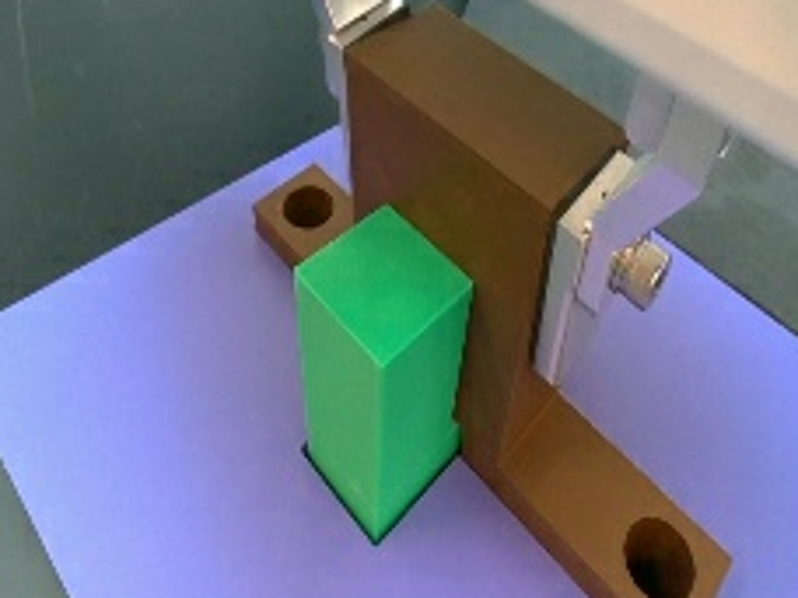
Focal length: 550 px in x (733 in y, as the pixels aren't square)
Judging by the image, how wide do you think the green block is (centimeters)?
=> 3.9 centimetres.
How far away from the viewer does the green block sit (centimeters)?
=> 12.2 centimetres.
